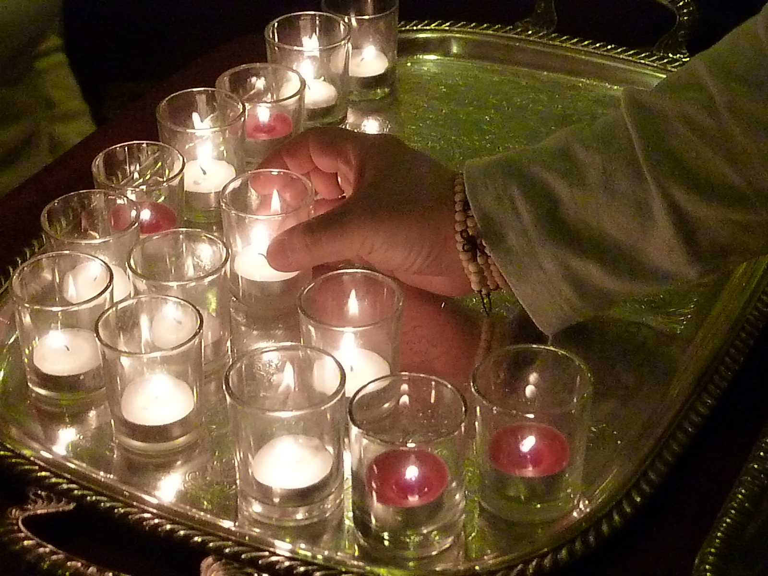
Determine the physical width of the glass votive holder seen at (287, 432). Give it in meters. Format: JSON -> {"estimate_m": 0.050}
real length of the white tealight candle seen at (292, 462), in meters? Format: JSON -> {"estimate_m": 0.038}
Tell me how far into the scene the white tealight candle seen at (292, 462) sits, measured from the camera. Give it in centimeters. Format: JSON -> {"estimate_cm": 68.1}
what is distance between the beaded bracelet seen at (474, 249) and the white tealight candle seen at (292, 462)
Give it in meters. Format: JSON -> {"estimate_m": 0.155}
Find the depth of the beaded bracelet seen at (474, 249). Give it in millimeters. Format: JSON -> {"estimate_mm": 760}
